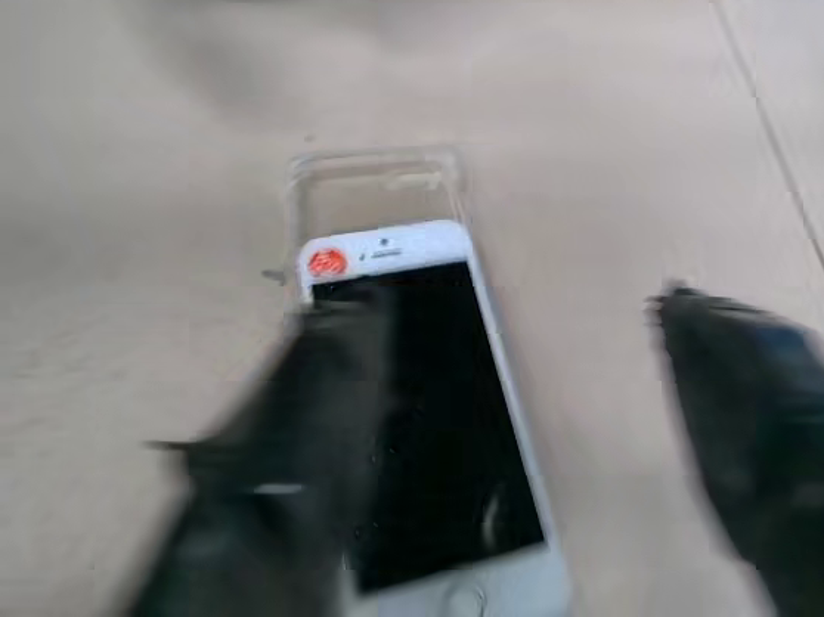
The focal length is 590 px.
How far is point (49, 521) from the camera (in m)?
0.14
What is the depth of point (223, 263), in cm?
17.6
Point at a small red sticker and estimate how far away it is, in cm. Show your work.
Location: (330, 262)
Opposite edges: (309, 263), (345, 260)
Size in the image = √((345 − 309)² + (263 − 260)²) = 36 px
Physical size ≈ 1.1 cm
Distance from the camera = focal length × physical size / size in the image = 590 × 1.1 / 36 = 18.0 cm
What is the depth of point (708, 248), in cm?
21.3
